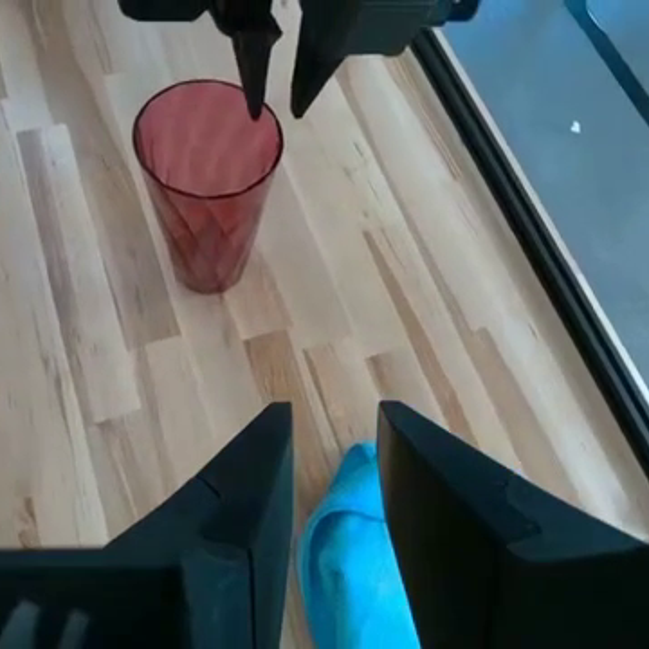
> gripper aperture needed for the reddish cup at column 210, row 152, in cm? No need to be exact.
8 cm wide.
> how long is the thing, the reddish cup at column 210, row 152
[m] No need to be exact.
Maybe 0.13 m.
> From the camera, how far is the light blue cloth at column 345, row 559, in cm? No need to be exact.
The camera is 37 cm from the light blue cloth at column 345, row 559.
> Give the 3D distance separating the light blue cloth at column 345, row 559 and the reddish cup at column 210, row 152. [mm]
286 mm
